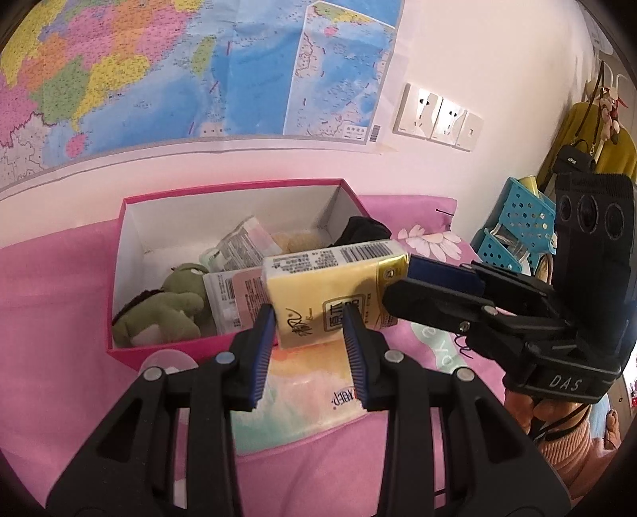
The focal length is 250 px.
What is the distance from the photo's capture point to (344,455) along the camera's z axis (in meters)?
0.18

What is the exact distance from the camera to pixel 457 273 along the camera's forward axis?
0.14 meters

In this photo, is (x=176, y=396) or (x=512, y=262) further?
(x=512, y=262)

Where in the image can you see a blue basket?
[518,223]

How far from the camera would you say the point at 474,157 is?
448mm

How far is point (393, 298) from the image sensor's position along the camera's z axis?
125 mm

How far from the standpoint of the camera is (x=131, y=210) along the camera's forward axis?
227 mm

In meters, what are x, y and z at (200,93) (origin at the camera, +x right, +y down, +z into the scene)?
(-0.119, -0.174, 0.208)

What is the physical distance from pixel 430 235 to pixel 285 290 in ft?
1.46

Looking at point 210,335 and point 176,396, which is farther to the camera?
point 210,335

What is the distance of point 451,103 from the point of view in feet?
1.06

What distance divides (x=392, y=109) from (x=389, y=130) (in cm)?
3.7

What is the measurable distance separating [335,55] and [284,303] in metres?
0.29

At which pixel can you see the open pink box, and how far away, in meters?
(191, 350), 0.154 meters

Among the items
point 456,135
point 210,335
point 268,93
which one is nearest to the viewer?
point 210,335

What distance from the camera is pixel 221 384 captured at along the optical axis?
0.07 meters

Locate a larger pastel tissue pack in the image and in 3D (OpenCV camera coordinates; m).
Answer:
(303, 394), at (-0.005, 0.113, 0.171)

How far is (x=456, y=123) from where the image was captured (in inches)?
14.02

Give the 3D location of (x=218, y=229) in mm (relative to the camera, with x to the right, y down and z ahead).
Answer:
(-119, -30, 306)

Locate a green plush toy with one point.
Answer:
(167, 306)

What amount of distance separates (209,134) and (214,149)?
2.1 centimetres

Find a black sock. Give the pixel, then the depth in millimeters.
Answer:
[362,233], 231 millimeters

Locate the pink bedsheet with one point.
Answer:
(52, 318)
